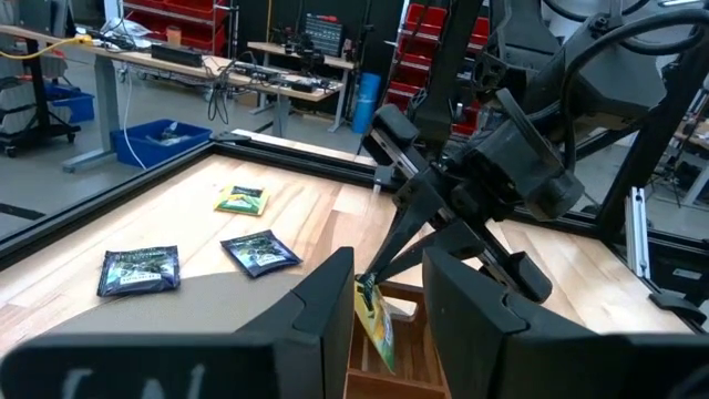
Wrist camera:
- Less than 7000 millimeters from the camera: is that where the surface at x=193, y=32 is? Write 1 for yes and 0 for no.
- 1
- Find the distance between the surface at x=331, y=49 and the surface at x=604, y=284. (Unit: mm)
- 3693 millimeters
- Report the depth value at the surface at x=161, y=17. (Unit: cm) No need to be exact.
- 365 centimeters
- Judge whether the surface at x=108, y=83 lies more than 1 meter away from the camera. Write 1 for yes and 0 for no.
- 1
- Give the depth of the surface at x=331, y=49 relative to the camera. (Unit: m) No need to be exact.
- 3.72 meters
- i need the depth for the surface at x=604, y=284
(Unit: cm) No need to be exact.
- 50 centimeters
